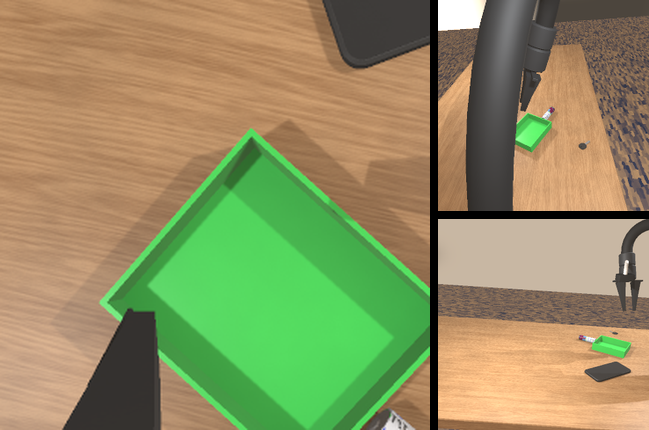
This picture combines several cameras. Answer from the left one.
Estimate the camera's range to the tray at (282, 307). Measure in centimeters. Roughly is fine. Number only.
27
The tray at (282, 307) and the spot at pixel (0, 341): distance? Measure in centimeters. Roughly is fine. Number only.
14
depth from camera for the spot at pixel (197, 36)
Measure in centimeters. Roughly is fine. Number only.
29
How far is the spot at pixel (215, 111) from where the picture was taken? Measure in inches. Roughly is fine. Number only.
11
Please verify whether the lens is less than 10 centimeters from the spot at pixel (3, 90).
No
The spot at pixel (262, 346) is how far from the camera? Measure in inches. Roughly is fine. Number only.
10
